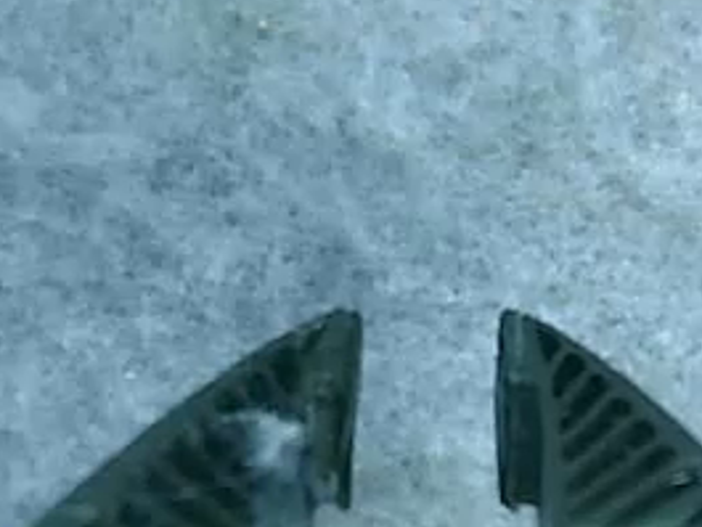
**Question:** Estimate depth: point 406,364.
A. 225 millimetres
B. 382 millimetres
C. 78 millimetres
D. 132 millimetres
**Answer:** D

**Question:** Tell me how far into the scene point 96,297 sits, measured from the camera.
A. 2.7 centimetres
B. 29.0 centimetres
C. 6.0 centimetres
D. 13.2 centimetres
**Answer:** D

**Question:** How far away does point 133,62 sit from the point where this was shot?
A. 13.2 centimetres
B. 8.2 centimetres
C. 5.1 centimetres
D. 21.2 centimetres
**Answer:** A

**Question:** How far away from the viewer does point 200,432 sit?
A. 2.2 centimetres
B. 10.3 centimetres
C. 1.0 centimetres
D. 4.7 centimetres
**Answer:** B

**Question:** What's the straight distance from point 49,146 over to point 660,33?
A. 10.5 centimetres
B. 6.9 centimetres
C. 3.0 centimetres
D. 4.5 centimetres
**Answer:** B

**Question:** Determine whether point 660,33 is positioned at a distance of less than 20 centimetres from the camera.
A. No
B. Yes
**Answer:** B

